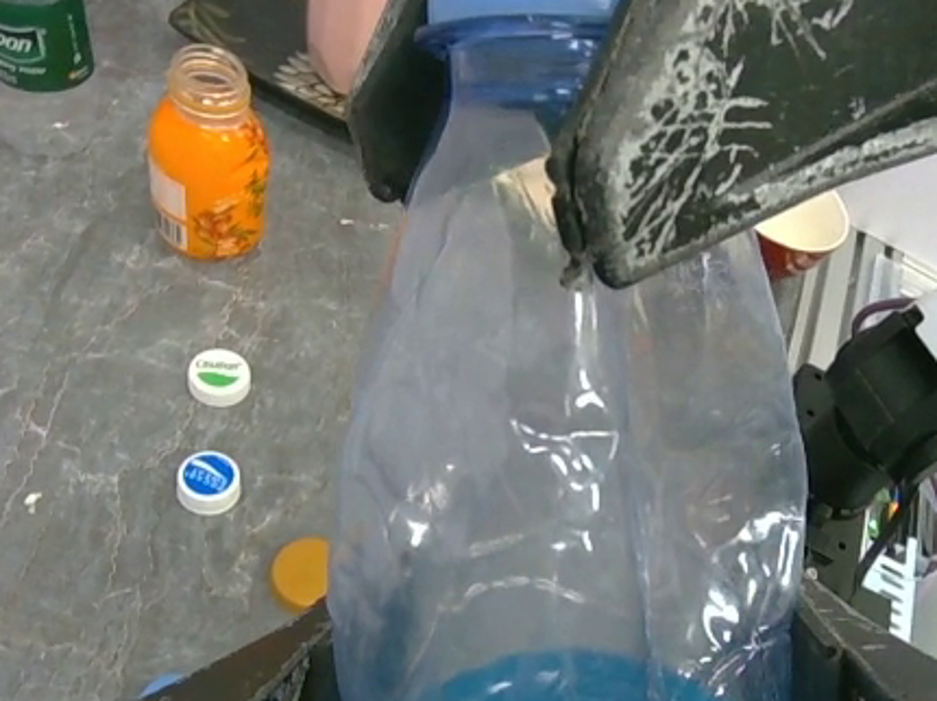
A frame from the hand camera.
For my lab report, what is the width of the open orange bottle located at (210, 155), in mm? My estimate is 63 millimeters.
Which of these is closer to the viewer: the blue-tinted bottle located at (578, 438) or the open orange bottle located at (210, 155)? The blue-tinted bottle, I think.
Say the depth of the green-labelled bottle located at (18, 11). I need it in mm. Roughly 434 millimeters.
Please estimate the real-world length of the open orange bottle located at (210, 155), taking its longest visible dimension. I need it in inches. I'd guess 4.6 inches.
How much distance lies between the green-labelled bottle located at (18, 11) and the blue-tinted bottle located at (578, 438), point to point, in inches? roughly 20.0 inches
